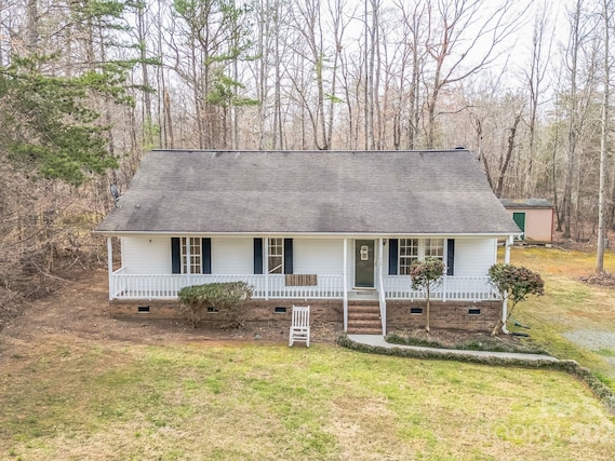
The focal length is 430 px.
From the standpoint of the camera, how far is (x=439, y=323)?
496 inches

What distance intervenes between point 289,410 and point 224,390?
4.81ft

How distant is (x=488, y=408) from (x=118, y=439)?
637 cm

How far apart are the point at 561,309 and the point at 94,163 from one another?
15949 mm

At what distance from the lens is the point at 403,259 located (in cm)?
1344

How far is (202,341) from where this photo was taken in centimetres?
1107

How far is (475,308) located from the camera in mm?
12521

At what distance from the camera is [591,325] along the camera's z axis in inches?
517

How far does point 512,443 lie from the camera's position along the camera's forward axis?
6.81 meters

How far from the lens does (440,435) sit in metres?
6.97

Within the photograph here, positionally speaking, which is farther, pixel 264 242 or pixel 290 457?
pixel 264 242

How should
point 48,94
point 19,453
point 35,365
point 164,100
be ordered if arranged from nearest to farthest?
point 19,453
point 35,365
point 48,94
point 164,100

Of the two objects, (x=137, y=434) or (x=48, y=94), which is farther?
(x=48, y=94)

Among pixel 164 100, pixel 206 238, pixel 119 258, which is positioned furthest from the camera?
pixel 164 100

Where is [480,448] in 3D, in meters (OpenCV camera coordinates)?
(2.68, 3.39, 6.64)

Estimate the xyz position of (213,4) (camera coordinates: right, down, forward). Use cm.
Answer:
(-507, -1220, 2311)

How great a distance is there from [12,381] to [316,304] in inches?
295

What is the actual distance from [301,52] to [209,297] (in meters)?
22.2

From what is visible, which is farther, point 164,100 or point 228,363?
point 164,100

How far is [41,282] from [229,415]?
11.6m

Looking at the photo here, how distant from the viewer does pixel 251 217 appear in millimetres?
12990

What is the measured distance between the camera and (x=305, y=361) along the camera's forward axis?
9937mm

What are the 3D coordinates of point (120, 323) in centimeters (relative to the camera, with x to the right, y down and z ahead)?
(-537, 267, 1229)
